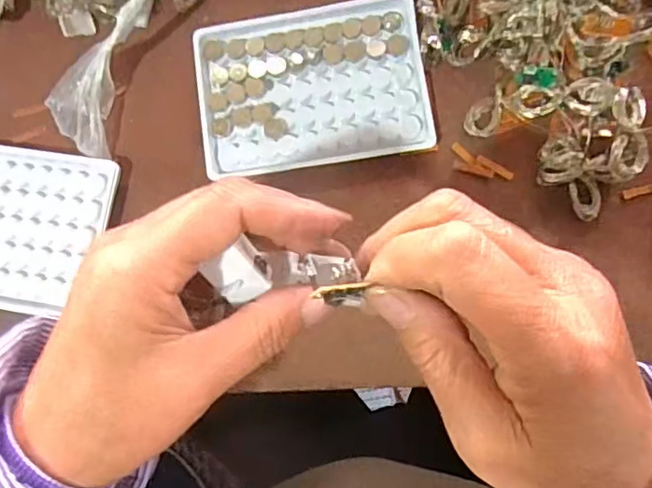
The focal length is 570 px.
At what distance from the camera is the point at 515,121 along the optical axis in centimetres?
32.8

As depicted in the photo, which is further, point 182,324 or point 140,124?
point 140,124

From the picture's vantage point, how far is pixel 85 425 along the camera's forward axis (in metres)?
0.186

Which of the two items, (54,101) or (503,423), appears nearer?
(503,423)

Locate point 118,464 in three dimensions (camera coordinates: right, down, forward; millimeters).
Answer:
(-72, 76, 192)

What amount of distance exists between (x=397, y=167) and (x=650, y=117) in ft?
0.463

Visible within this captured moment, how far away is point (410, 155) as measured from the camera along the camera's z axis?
0.331 meters

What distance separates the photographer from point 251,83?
1.116 feet

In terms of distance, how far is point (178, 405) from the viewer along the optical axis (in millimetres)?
194

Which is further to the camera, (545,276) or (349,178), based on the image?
(349,178)

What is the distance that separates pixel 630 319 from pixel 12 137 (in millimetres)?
372

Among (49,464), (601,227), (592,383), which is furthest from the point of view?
(601,227)

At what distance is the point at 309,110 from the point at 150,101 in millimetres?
99

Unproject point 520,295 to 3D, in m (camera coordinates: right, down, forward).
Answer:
(0.054, 0.015, 0.163)

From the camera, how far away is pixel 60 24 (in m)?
0.351

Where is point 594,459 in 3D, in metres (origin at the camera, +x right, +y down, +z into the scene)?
(0.082, 0.066, 0.176)

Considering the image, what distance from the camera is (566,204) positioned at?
31.6 centimetres

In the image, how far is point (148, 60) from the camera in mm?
357

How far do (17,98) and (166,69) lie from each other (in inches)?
3.81

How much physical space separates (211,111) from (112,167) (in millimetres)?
66

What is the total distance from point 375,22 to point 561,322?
0.770 ft

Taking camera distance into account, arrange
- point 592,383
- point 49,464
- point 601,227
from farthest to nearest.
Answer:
point 601,227, point 49,464, point 592,383

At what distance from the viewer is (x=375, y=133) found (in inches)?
13.00
